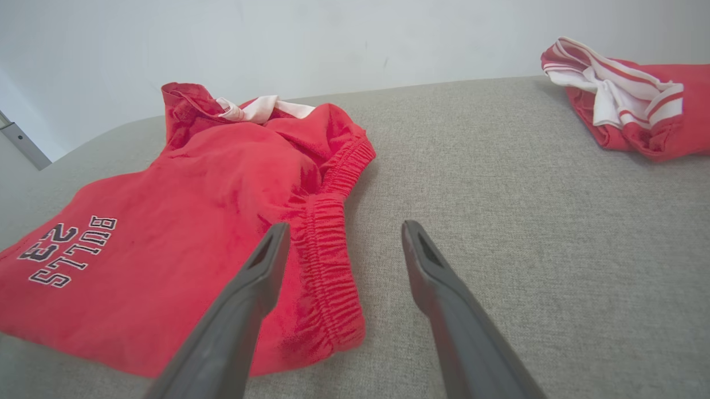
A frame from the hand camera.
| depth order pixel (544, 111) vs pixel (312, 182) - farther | pixel (544, 111) |
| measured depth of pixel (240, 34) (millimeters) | 598 |
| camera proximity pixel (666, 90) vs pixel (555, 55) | pixel (666, 90) |
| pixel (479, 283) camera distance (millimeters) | 146 |
